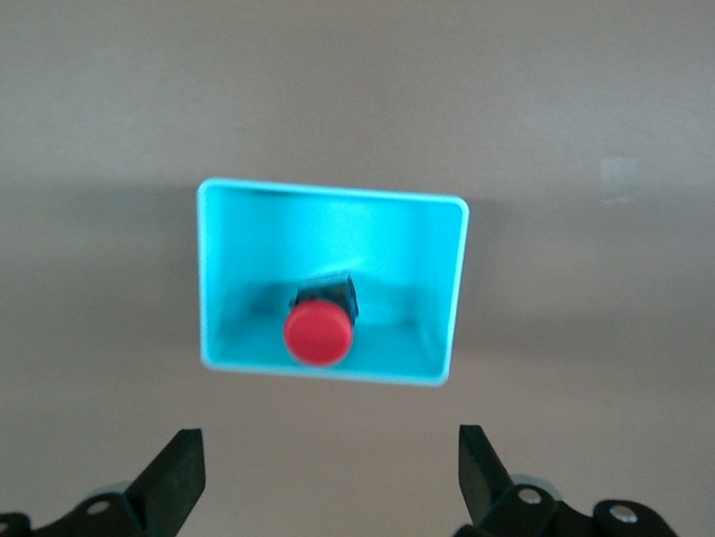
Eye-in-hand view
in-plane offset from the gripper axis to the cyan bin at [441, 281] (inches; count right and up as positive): +2.3, +1.9
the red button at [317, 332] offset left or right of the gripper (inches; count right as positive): -0.5
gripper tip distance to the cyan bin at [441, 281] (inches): 5.0
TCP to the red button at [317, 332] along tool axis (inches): 2.8
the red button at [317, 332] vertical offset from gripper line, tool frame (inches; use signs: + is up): +1.0
